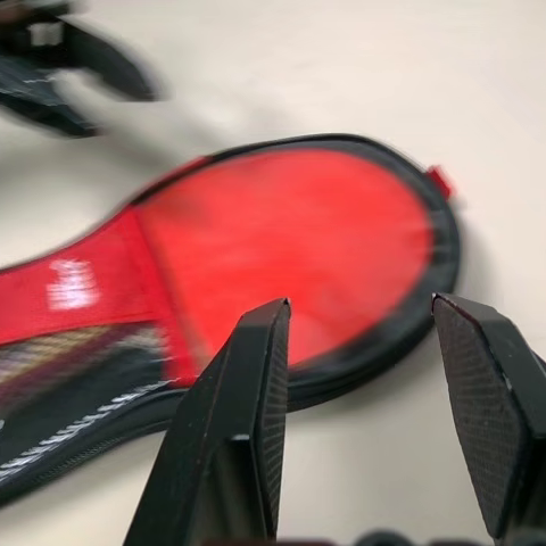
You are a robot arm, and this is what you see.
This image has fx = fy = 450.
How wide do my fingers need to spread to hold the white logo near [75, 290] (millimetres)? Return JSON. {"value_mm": 23}
